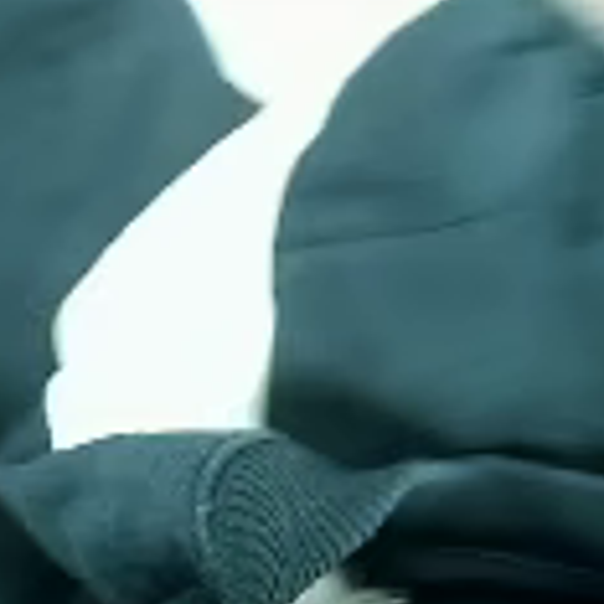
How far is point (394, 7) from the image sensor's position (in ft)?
1.111

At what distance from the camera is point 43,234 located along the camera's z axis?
31.3 centimetres

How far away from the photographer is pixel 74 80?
0.311m

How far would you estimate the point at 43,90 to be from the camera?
308mm
